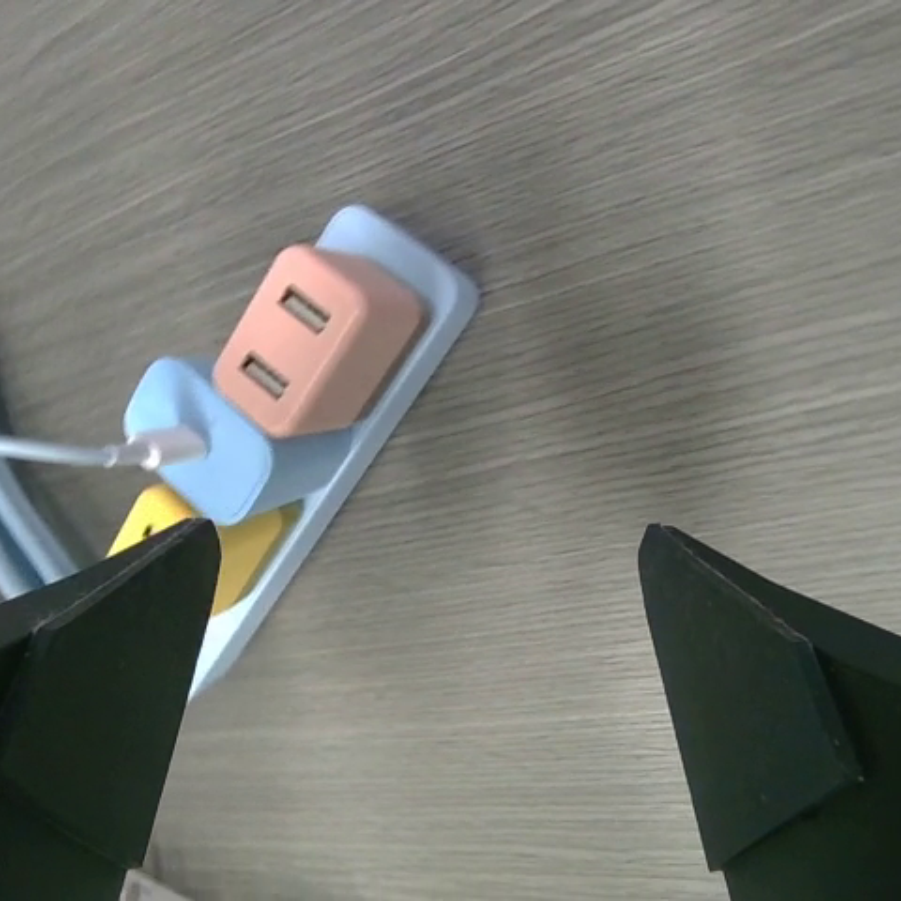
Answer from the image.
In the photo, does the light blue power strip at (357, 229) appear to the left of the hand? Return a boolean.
True
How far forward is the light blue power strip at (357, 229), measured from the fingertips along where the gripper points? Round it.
0.09 meters
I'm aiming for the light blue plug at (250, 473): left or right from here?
Left
